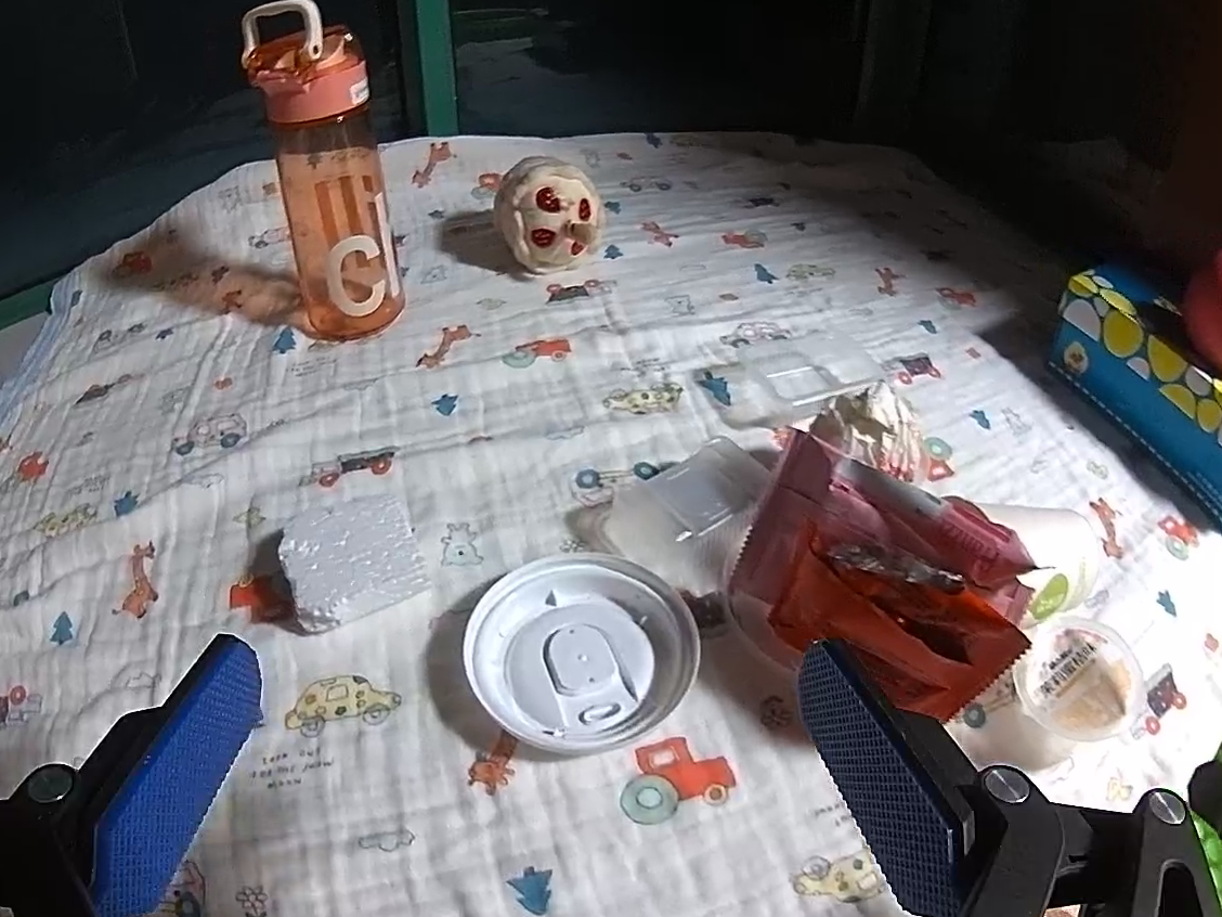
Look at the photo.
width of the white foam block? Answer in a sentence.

The width of the white foam block is 6.3 cm.

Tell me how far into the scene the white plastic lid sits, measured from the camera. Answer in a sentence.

The white plastic lid lies at roughly 27.1 cm from the camera.

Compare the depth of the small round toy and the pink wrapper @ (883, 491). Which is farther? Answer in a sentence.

Of the small round toy and the pink wrapper @ (883, 491), the one farther from the camera is the small round toy.

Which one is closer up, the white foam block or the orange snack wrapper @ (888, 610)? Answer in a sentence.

Of the white foam block and the orange snack wrapper @ (888, 610), nearest the camera position is the orange snack wrapper.

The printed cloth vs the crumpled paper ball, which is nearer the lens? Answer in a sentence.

Of the printed cloth and the crumpled paper ball, the camera is closer to the printed cloth.

